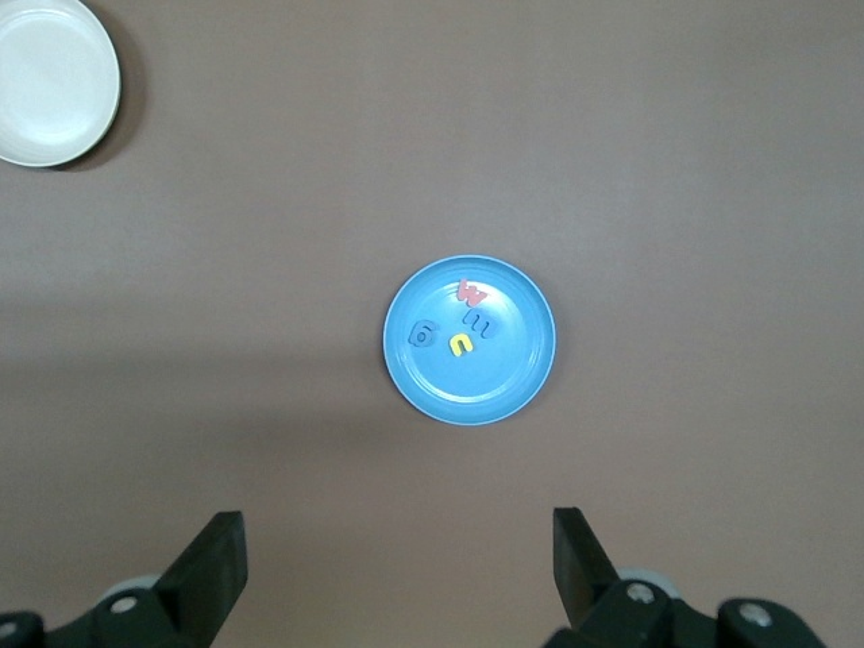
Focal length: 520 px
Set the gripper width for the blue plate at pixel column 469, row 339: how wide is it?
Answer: 19.4 cm
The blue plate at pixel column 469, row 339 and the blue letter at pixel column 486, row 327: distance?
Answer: 2.5 cm
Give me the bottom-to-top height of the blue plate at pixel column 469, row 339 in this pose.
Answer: 1.9 cm
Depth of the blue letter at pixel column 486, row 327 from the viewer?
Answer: 61.5 cm
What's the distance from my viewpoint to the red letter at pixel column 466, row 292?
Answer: 61.1 cm
